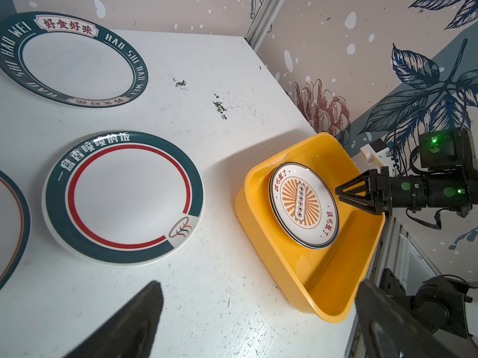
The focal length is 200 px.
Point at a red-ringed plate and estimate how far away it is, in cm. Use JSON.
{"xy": [120, 197], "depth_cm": 27.4}
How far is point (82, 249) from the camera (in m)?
0.218
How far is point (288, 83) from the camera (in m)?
0.706
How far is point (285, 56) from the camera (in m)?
0.673
